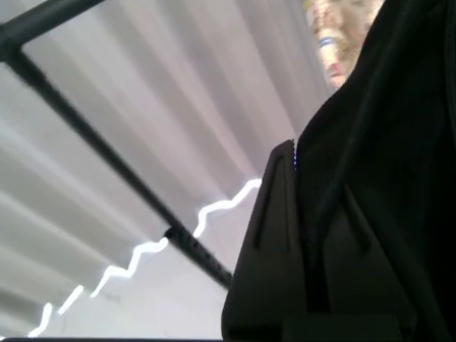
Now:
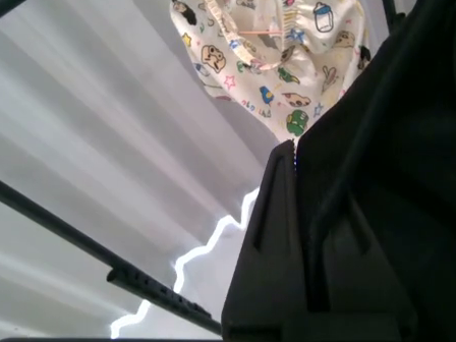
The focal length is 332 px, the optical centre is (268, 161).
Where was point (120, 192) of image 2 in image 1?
[166, 135]
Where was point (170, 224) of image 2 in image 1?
[204, 174]
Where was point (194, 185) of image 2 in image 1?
[234, 144]
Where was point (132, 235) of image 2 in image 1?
[168, 176]
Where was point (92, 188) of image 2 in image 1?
[142, 126]
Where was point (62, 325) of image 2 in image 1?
[92, 240]
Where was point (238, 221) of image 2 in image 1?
hidden
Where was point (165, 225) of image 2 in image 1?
[199, 174]
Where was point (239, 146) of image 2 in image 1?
[285, 115]
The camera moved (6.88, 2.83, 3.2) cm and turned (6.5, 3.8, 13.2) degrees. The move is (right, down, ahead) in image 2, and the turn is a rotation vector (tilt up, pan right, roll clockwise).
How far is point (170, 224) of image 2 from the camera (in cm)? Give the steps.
In image 1: (204, 174)
Lens distortion: small
With the camera's turn undone = (204, 174) rotated by (-6.5, -3.8, -13.2) degrees = (189, 230)
Shift in x = 189 - 170 = 19 px
Pixels from centre = 189 - 268 = -79 px
Depth = (focal length × move right - pixels from centre × move ahead) / shift = (332 × 6.88 - (-79) × 3.2) / 19 = (2284.16 - (-252.8)) / 19 = 2536.96 / 19 = 133.5 cm
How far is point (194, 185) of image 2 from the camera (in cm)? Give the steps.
In image 1: (234, 144)
Lens distortion: small
With the camera's turn undone = (234, 144) rotated by (-6.5, -3.8, -13.2) degrees = (213, 192)
Shift in x = 213 - 194 = 19 px
Pixels from centre = 213 - 268 = -55 px
Depth = (focal length × move right - pixels from centre × move ahead) / shift = (332 × 6.88 - (-55) × 3.2) / 19 = (2284.16 - (-176)) / 19 = 2460.16 / 19 = 129.5 cm
